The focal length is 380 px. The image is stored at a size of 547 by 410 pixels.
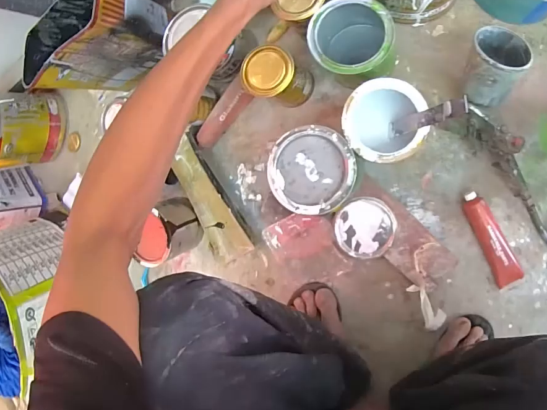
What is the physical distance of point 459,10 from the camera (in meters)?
0.494

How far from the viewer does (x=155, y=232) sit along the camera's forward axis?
23.17 inches

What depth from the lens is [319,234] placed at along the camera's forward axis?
0.606 metres

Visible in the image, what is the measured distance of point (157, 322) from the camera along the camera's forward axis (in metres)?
0.233

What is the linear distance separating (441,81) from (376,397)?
582mm

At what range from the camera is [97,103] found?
732 mm

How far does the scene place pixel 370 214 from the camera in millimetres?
574

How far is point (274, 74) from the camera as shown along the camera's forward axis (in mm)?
476

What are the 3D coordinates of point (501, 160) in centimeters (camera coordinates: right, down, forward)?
(31.1, -6.8, 45.9)

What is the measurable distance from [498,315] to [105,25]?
75.7 centimetres

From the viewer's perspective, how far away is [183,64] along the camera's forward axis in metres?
0.318

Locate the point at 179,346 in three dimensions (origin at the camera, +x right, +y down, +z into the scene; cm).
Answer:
(-6.1, 8.4, 21.8)

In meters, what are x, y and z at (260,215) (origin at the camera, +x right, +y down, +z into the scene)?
(-0.023, 0.017, 0.644)

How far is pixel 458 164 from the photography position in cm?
53.3
